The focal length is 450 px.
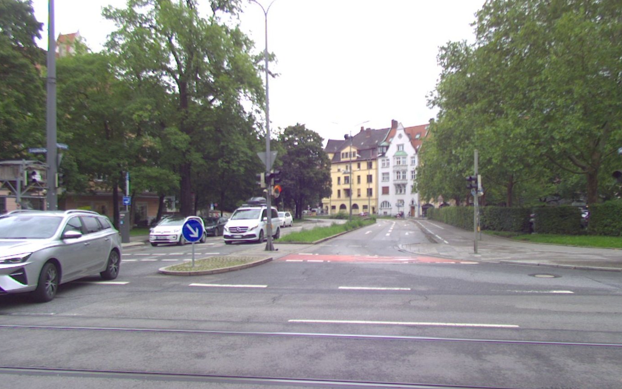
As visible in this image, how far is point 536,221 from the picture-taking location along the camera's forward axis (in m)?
26.2

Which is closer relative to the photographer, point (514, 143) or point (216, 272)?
point (216, 272)

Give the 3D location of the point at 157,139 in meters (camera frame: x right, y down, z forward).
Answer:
(-11.43, -3.98, 34.62)

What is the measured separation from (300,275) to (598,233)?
56.9 ft

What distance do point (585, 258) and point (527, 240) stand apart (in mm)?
7519

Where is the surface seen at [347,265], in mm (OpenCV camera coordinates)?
(1045, 1959, 12714)

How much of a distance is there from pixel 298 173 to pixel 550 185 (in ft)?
133

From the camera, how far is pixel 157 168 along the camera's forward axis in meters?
35.2

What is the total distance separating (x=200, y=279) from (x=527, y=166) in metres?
17.9

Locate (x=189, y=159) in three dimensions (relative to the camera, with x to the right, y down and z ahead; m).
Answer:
(-11.21, -3.08, 42.69)

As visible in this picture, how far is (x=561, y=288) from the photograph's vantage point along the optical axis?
8.08 m

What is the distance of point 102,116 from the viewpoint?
1456 inches

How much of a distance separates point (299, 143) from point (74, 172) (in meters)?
48.8

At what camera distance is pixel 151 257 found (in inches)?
621

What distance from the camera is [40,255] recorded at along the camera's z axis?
7843 mm

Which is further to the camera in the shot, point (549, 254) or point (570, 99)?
point (570, 99)

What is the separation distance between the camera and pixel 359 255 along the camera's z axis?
15.5 m

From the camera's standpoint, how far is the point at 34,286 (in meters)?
7.85

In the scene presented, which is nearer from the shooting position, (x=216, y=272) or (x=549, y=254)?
(x=216, y=272)

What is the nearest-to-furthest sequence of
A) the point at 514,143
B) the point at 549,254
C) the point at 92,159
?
the point at 549,254 < the point at 514,143 < the point at 92,159

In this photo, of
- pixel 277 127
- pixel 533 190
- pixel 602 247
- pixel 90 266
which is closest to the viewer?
pixel 90 266

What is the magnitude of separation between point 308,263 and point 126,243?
4.91 meters

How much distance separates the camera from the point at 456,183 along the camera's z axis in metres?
44.2
